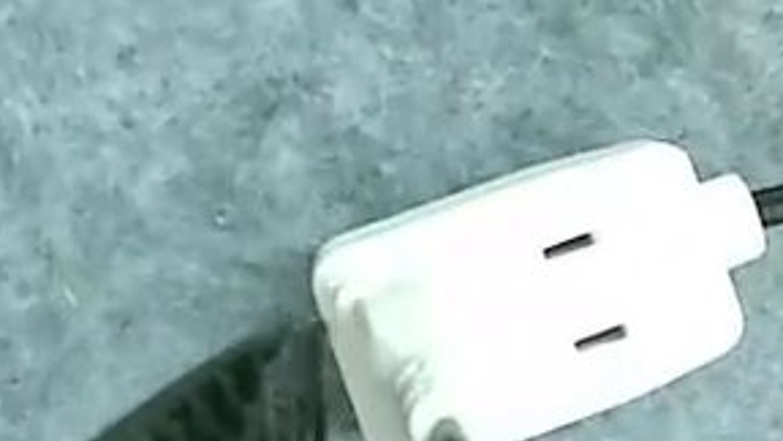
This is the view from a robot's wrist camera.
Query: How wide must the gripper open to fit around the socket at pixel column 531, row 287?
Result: 3.0 centimeters.
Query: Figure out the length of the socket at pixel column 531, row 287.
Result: 5.6 centimeters.
